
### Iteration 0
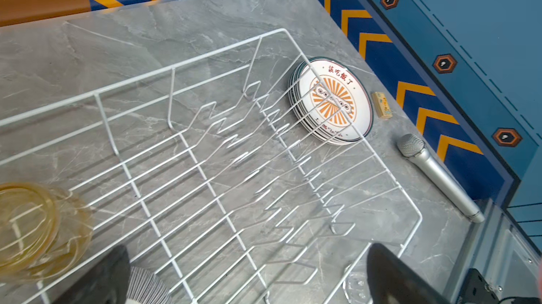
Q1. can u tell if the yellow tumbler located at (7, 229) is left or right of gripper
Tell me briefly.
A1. The yellow tumbler located at (7, 229)? left.

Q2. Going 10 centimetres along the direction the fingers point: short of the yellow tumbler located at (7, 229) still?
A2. No.


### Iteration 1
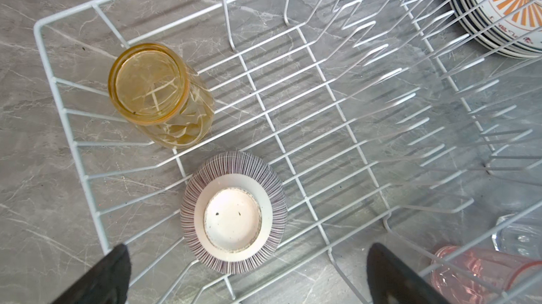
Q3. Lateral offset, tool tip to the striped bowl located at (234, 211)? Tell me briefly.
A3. 1.1 centimetres left, approximately.


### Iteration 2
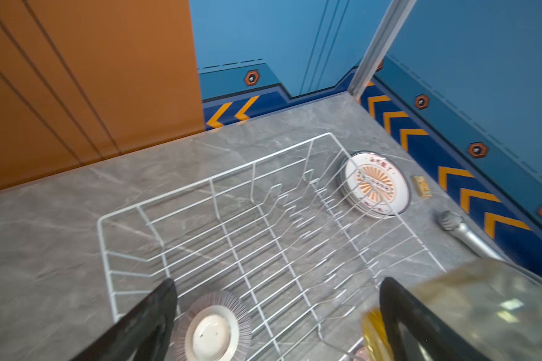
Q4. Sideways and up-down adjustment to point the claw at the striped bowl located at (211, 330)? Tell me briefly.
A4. Move 8.8 centimetres left and 21.6 centimetres down.


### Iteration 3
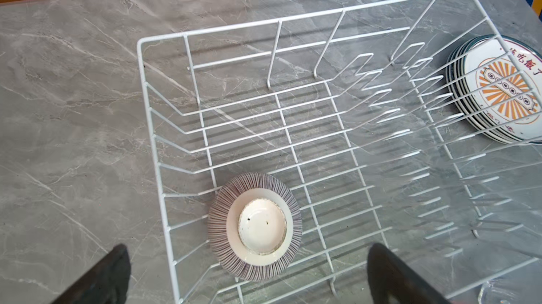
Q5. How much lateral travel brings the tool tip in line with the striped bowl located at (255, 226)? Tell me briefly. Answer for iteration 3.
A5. 0.8 centimetres right, more or less.

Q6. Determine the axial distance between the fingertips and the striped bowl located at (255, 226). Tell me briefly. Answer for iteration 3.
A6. Around 11.1 centimetres forward.

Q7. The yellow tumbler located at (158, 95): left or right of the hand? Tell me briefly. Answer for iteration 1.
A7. Going by the photo, left.

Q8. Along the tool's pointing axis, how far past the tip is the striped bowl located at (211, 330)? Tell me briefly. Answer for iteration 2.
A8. 10.0 centimetres from the fingertips.

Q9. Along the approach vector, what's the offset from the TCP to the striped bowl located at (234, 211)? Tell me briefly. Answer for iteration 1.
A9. Something like 9.4 centimetres.

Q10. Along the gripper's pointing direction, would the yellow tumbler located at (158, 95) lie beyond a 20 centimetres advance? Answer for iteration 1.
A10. No.

